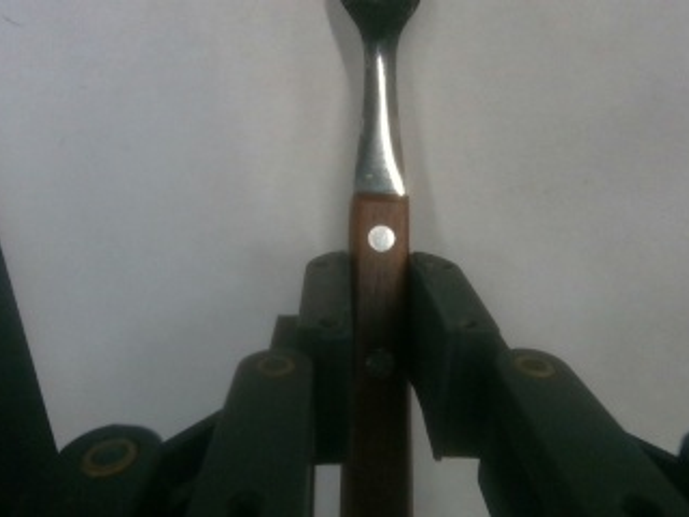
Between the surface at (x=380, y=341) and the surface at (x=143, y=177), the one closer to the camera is the surface at (x=380, y=341).
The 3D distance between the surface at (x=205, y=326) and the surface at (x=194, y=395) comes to 1.8 cm.
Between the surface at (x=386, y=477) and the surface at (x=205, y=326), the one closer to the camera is the surface at (x=386, y=477).
